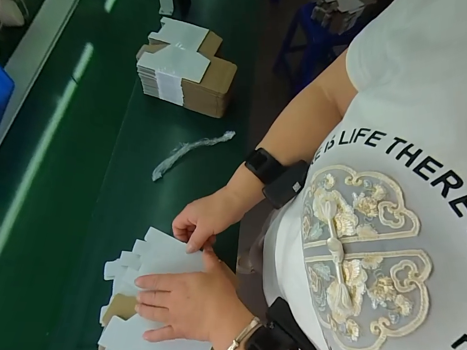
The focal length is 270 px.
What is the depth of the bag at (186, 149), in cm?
60.0
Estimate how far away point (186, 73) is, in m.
0.603
